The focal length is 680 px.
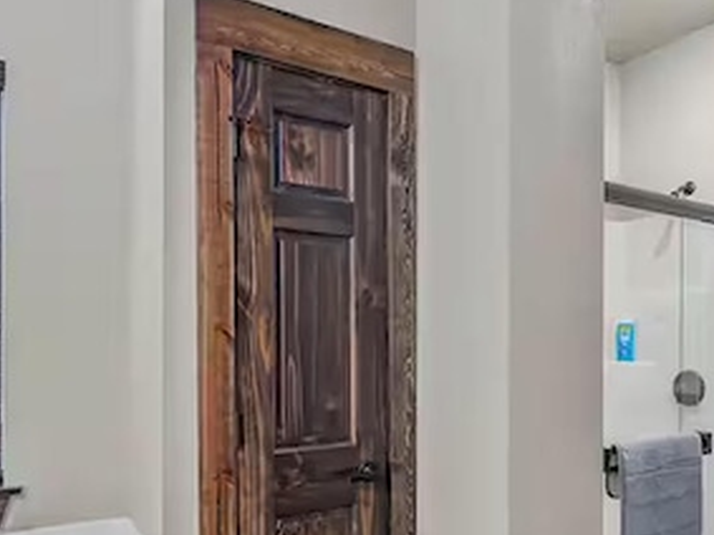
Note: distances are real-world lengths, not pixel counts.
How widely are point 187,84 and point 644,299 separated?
1615mm

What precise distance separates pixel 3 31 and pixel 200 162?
2.43 feet

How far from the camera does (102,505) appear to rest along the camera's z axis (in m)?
2.02

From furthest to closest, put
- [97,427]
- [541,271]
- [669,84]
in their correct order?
[669,84]
[97,427]
[541,271]

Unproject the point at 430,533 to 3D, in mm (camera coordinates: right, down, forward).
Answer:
(216, 778, 1887)

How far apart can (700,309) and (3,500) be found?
92.1 inches

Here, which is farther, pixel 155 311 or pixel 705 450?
pixel 705 450

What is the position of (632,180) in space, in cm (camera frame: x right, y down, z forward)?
(130, -40, 315)

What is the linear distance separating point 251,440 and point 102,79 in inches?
45.4

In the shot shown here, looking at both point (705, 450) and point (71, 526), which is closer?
point (71, 526)

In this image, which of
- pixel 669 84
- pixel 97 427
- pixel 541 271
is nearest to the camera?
pixel 541 271

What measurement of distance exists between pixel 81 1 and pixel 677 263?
2.07 metres

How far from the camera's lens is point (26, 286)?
202 centimetres

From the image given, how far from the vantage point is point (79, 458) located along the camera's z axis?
202 cm

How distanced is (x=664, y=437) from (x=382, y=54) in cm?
150

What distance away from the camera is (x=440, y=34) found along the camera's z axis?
201cm

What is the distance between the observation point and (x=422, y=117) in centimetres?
207

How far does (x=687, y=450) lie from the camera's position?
2128 mm

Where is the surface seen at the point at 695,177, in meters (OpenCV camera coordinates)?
(1.46, -0.38, 2.83)

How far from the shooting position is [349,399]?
1.92 meters

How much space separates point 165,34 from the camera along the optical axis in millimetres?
1760

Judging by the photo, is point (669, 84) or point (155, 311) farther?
point (669, 84)

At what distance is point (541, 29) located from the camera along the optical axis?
1778 mm
